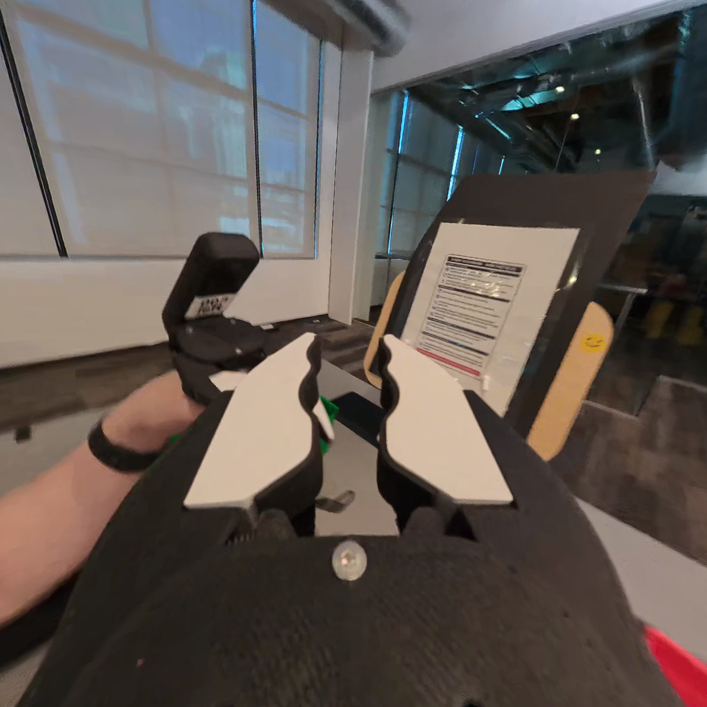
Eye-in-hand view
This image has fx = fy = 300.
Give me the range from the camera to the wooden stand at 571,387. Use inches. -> It's roughly 15 in from the lens.
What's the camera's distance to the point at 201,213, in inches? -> About 104 in.
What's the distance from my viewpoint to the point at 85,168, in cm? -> I'd say 205 cm.
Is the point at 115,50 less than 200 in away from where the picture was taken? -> Yes
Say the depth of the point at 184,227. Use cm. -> Estimated at 258 cm.
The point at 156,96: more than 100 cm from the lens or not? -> Yes
